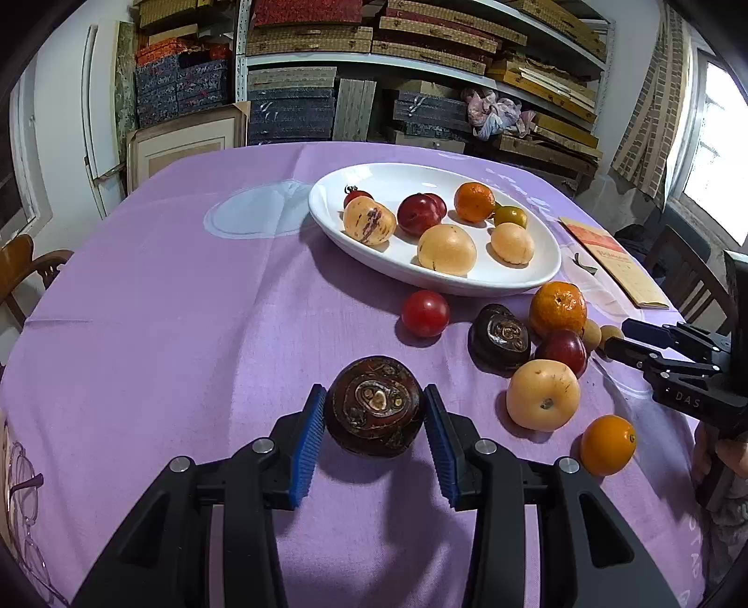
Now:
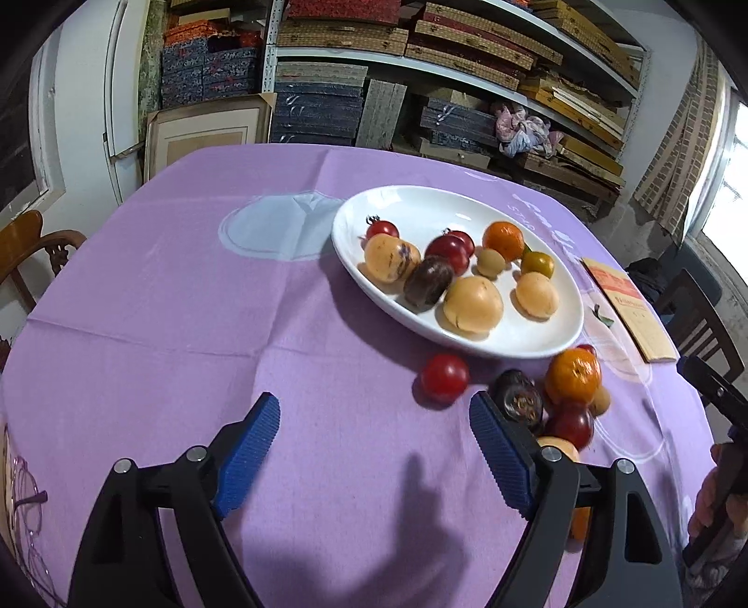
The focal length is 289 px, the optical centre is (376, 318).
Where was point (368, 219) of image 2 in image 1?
[344, 188]
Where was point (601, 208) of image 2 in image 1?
[582, 182]
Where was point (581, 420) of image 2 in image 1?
[571, 343]
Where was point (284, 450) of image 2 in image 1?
[272, 395]
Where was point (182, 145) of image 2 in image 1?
[162, 160]
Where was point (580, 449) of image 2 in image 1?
[576, 372]
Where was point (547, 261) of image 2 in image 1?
[519, 213]
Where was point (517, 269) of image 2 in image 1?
[491, 226]
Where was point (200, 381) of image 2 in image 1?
[191, 344]
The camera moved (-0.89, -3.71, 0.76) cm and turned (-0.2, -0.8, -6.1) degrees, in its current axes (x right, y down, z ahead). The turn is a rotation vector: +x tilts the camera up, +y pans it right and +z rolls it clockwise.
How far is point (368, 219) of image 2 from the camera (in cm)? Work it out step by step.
Match in image 1: (344, 188)
Lens distortion: too large to triangulate
Depth by eye ≈ 28.4 cm
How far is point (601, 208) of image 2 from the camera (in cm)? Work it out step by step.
Match in image 1: (582, 182)
Lens distortion: too large to triangulate
Depth by eye ≈ 133.0 cm
